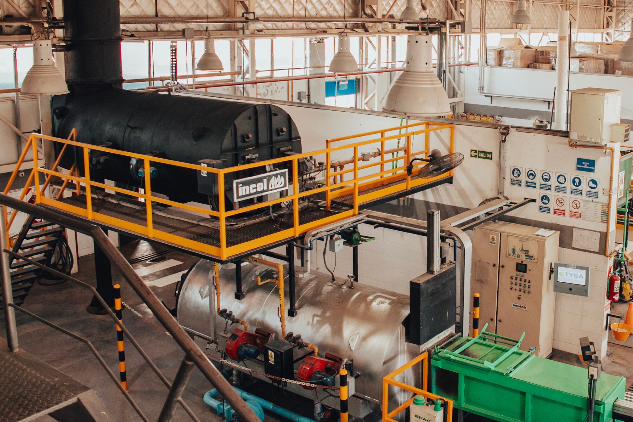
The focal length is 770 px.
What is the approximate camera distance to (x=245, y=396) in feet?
38.8

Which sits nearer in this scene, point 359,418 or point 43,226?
point 359,418

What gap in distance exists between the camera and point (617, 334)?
1386 centimetres

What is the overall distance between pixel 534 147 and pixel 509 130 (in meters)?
0.55

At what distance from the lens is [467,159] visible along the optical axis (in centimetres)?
1353

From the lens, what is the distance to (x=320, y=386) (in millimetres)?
10905

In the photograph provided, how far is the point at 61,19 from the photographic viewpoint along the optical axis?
16038mm

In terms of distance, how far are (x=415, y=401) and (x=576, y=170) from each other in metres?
5.01

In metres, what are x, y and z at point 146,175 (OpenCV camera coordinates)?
(-1.77, -0.42, 8.87)

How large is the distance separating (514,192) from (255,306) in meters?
4.71

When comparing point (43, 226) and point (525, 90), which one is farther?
point (525, 90)

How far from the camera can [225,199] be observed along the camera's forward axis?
9230 mm

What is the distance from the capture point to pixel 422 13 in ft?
87.9

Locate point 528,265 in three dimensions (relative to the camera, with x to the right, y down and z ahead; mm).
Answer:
(3496, 898, 12298)

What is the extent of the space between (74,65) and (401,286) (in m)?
6.69

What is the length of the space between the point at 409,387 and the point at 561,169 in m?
5.00

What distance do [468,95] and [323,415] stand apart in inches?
722

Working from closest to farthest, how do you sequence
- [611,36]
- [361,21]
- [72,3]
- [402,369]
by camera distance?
1. [402,369]
2. [72,3]
3. [361,21]
4. [611,36]

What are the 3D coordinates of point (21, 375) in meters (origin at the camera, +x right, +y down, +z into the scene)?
(-1.60, 0.90, 4.82)

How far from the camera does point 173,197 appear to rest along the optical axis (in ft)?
34.8

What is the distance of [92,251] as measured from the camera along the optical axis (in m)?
19.3

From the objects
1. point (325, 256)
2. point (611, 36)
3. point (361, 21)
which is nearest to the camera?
point (325, 256)
